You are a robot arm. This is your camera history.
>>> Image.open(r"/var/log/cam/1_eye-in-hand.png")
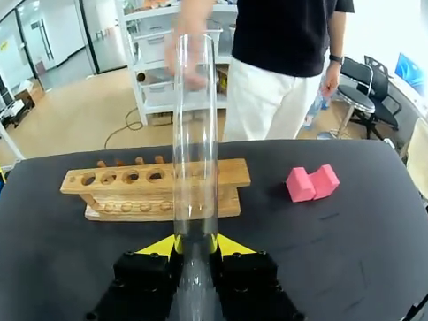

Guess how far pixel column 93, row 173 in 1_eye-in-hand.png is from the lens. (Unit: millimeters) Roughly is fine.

204 millimeters

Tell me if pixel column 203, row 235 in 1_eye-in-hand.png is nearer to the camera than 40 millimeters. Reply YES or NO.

NO

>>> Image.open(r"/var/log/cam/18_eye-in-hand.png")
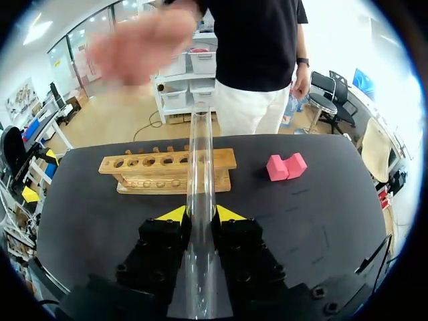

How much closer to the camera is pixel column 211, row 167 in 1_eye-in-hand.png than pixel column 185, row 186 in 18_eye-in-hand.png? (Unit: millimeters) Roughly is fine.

166 millimeters

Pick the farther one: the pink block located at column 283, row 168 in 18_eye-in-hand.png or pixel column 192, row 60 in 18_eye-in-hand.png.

pixel column 192, row 60 in 18_eye-in-hand.png

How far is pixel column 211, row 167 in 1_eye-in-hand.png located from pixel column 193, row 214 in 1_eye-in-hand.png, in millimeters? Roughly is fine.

25 millimeters

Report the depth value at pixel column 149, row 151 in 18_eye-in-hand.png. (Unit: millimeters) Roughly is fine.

341 millimeters

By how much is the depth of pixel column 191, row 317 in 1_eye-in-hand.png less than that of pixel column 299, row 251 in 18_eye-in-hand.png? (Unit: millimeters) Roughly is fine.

99 millimeters

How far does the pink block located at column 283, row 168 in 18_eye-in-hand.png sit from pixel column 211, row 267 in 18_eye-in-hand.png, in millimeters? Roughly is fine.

235 millimeters

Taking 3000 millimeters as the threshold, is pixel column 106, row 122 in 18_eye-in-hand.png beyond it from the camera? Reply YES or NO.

NO

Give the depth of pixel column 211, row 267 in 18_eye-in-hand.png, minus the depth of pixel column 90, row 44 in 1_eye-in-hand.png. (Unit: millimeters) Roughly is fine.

-2142 millimeters

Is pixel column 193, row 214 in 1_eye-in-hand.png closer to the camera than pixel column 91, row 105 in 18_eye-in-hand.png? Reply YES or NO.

YES

